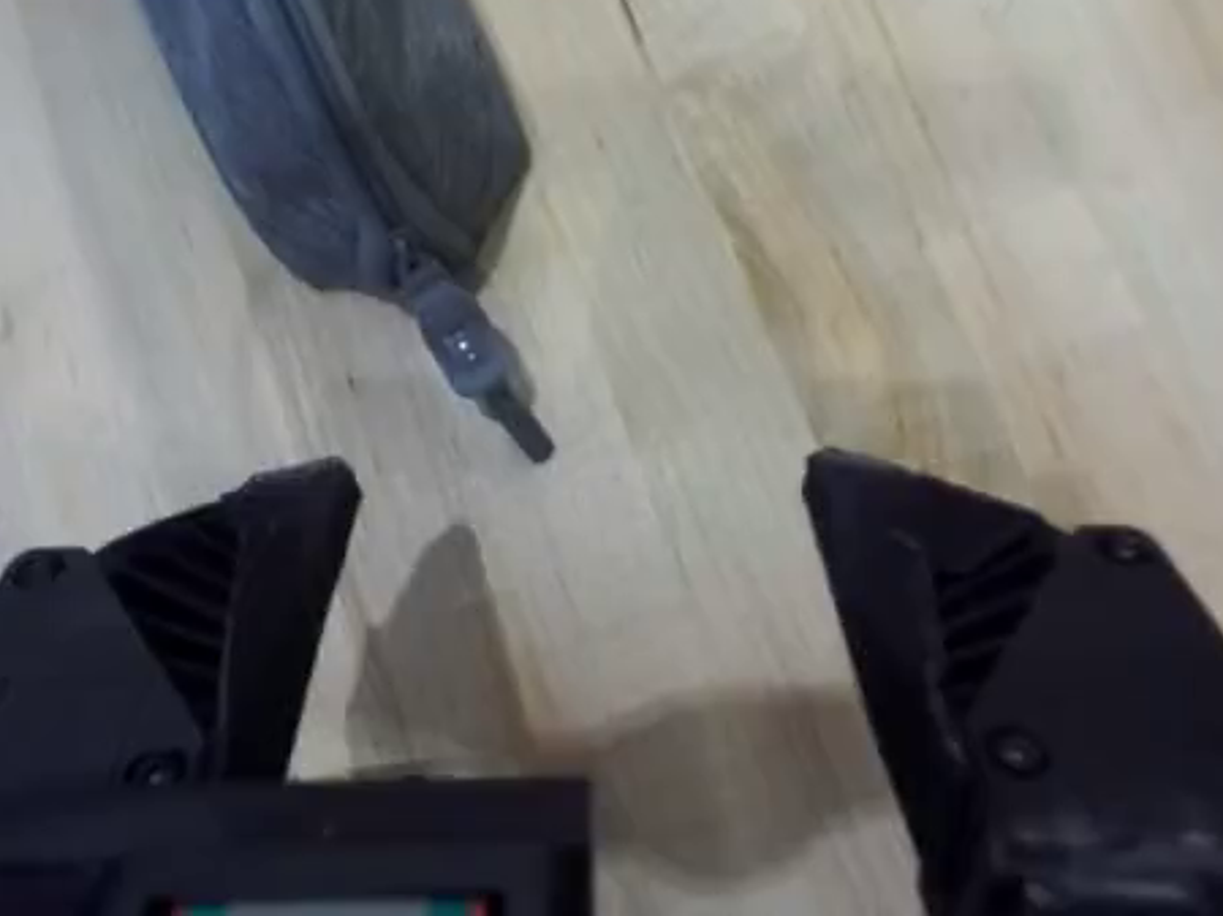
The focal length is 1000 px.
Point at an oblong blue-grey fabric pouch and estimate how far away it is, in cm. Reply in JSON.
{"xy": [324, 47], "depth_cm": 21.6}
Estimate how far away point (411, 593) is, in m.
0.271
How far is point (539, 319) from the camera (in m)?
0.281
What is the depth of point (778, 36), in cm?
28.7
